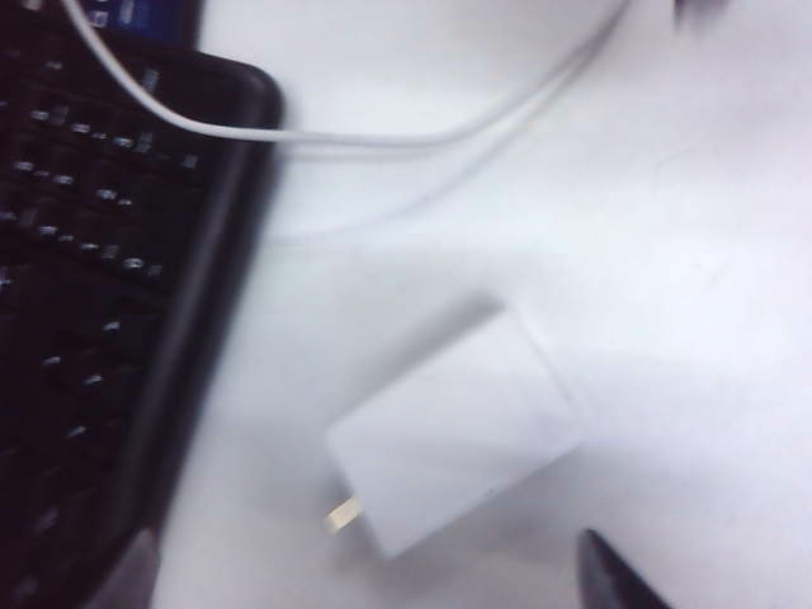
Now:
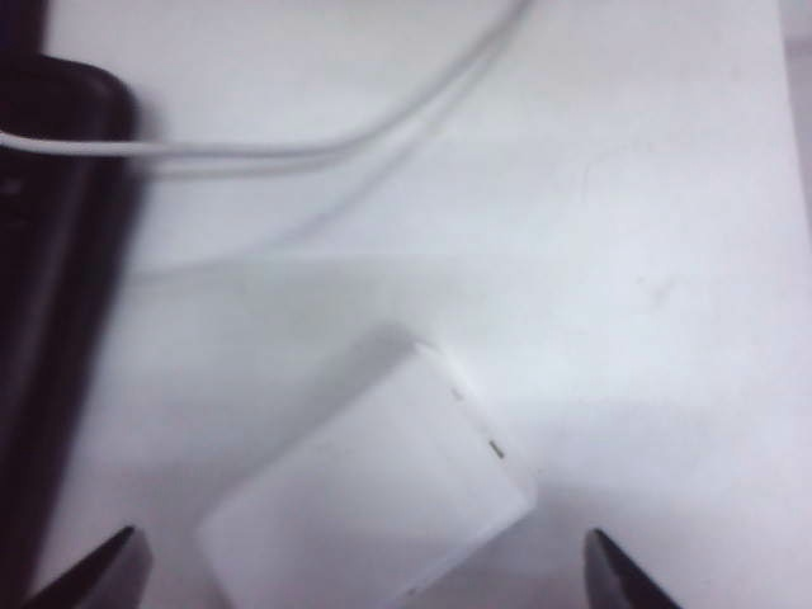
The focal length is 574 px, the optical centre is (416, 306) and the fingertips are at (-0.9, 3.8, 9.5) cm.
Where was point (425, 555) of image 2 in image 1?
[503, 465]
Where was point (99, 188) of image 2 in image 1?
[254, 165]
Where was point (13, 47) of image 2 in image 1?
[177, 45]
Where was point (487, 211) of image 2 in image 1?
[566, 200]
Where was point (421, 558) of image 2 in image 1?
[500, 468]
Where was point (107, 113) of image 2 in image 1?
[261, 104]
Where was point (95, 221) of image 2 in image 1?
[249, 193]
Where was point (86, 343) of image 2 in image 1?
[232, 293]
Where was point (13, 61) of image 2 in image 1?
[189, 60]
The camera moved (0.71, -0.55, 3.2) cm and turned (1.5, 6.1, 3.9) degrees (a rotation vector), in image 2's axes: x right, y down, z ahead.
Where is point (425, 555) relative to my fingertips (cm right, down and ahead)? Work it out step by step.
Same point in image 1: (503, 465)
Lens distortion: small
Corrected for the turn = (503, 465) rotated by (-1.5, -6.1, -3.9) degrees = (453, 475)
Shift in y = 475 - 555 = -80 px
Pixels from centre = 475 - 306 = 169 px
Depth = (focal length * move down - pixels from centre * move ahead) / shift = (574 * (-0.55) - 169 * 3.2) / (-80) = (-315.7 - 540.8) / (-80) = -856.5 / (-80) = 10.7 cm
Right of the camera = (x - centre x) * depth / focal length = (425 - 416) * 10.7 / 574 = 0.2 cm
Down from the camera = (y - centre y) * depth / focal length = (555 - 306) * 10.7 / 574 = 4.6 cm
Offset = (right, down, depth) - fingertips = (0.2, 4.6, 10.7) - (-0.9, 3.8, 9.5) = (1.1, 0.8, 1.2) cm
Would closing now pinch that exact spot? maybe
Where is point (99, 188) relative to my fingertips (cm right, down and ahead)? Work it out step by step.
Same point in image 1: (254, 165)
Lens distortion: small
Corrected for the turn = (254, 165) rotated by (-1.5, -6.1, -3.9) degrees = (178, 190)
Shift in x = 178 - 99 = 79 px
Pixels from centre = 178 - 416 = -238 px
Depth = (focal length * move right - pixels from centre * move ahead) / shift = (574 * 0.71 - (-238) * 3.2) / 79 = (407.54 - (-761.6)) / 79 = 1169.14 / 79 = 14.8 cm
Right of the camera = (x - centre x) * depth / focal length = (99 - 416) * 14.8 / 574 = -8.2 cm
Down from the camera = (y - centre y) * depth / focal length = (188 - 306) * 14.8 / 574 = -3.0 cm
Offset = (right, down, depth) - fingertips = (-8.2, -3.0, 14.8) - (-0.9, 3.8, 9.5) = (-7.3, -6.8, 5.3) cm
Would closing now pinch that exact spot? no
